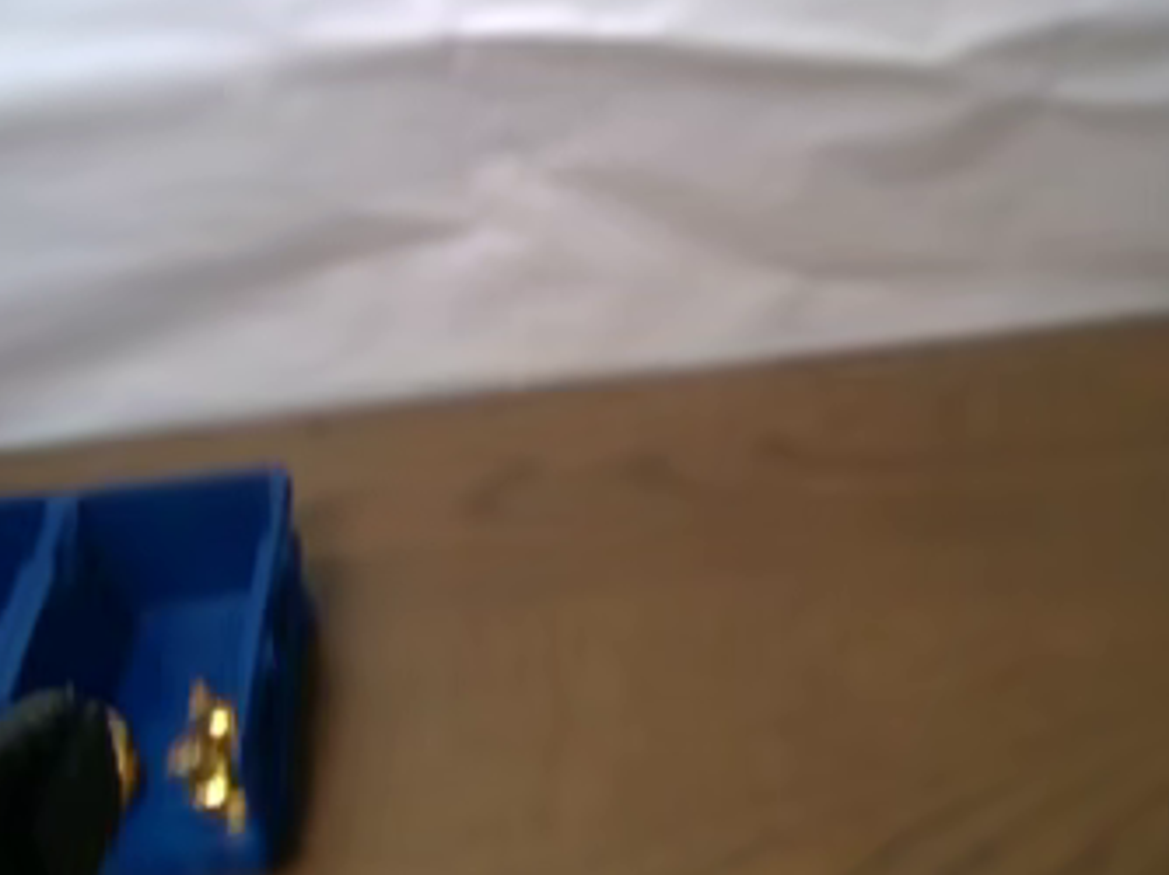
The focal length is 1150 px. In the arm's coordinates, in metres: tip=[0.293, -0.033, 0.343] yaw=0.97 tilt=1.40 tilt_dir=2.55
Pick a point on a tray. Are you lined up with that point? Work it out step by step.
Tray: at (264, 642)
Spot straight below the gripper: below the image
Gap right in the image ≈ -0.165 m
Gap up in the image ≈ 0.220 m
Image right, in the arm's axes = (cos(yaw), sin(yaw)) = (cos(0.97), sin(0.97)) = (0.565, 0.825)
Image up, in the arm's axes = (-sin(yaw), cos(yaw)) = (-0.825, 0.565)
Move = gap right * image right + gap up * image up = -0.165 * (0.565, 0.825) + 0.220 * (-0.825, 0.565) = (-0.275, -0.012) m
New position = tip + move = (0.293, -0.033) + (-0.275, -0.012) = (0.018, -0.045) m
Length of the move = sqrt((-0.275)^2 + (-0.012)^2) = 0.275 m
Lined up (within 0.02 m)? 0.275 >= 0.02, so no
